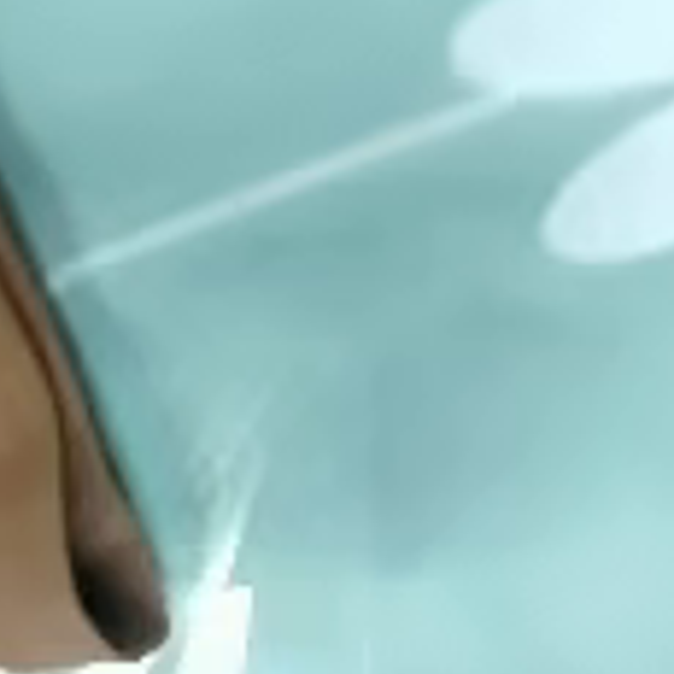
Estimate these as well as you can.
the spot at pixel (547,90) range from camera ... 15.6 centimeters.
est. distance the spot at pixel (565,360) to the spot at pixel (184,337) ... 5.0 centimeters.
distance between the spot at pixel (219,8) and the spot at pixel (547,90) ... 3.8 centimeters.
